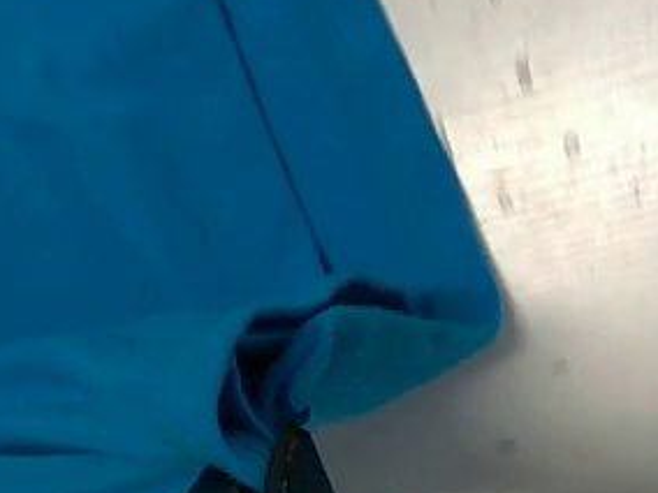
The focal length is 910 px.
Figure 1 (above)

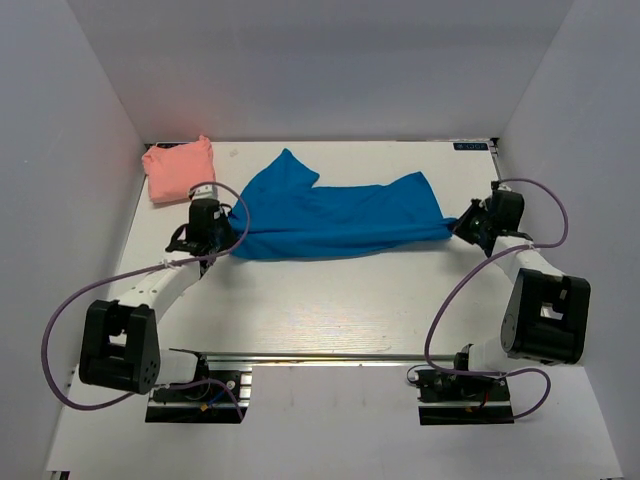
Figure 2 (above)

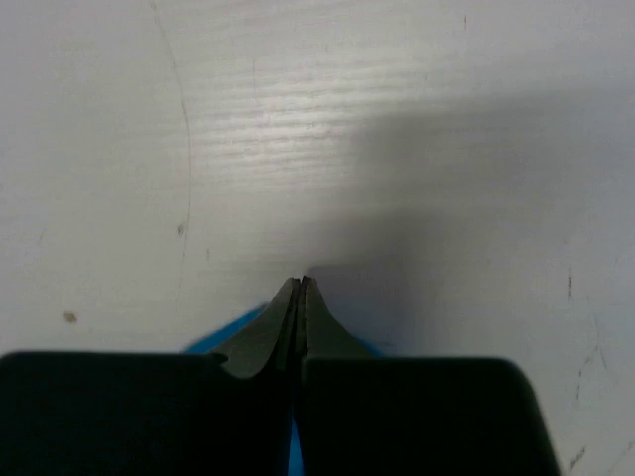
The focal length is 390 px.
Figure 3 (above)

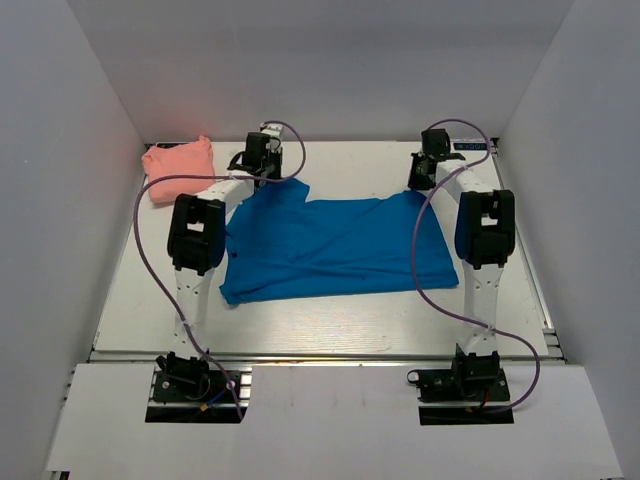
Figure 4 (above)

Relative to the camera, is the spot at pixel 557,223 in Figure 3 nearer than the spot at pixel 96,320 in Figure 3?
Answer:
Yes.
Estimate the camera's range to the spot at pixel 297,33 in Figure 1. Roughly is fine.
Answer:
23 centimeters.
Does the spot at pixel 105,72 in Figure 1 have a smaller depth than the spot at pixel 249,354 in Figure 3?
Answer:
No.
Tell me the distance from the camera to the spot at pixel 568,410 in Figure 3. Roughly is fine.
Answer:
16 centimeters.
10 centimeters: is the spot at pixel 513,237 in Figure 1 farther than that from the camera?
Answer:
Yes.
